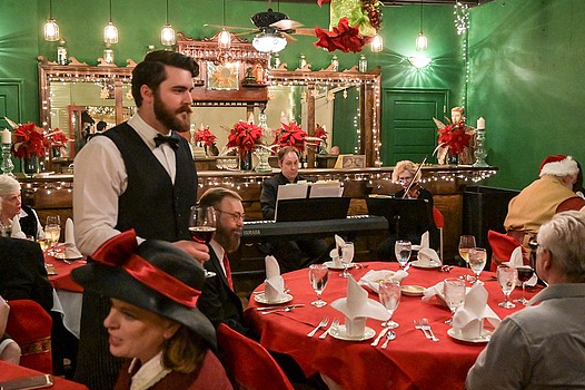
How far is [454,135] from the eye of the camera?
27.0 ft

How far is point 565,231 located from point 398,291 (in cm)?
78

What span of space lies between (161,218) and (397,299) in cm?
110

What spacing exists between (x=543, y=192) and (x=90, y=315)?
3.77 m

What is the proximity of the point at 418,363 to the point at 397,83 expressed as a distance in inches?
344

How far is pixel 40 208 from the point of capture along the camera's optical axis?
6.22m

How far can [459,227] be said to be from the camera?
326 inches

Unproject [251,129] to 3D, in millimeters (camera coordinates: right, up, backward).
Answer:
(-491, 785, -7141)

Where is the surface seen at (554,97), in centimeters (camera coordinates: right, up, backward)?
(370, 138, -860)

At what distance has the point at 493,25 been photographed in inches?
387

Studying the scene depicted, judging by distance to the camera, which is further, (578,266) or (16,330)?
(16,330)

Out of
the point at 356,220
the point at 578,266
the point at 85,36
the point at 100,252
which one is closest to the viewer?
the point at 100,252

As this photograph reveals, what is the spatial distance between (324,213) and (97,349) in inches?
145

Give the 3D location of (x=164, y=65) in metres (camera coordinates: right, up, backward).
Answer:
(-0.54, 0.55, -2.47)

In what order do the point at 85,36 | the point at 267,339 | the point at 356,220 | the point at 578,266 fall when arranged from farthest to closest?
the point at 85,36
the point at 356,220
the point at 267,339
the point at 578,266

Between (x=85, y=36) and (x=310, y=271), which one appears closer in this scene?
(x=310, y=271)

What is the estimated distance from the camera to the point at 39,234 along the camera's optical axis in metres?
4.89

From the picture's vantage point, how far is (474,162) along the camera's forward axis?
9.10m

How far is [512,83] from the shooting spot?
9.46 m

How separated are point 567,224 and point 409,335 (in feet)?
2.71

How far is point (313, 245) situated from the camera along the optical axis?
6.23 meters

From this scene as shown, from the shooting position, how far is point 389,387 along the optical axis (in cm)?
250

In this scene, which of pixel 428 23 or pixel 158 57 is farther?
pixel 428 23
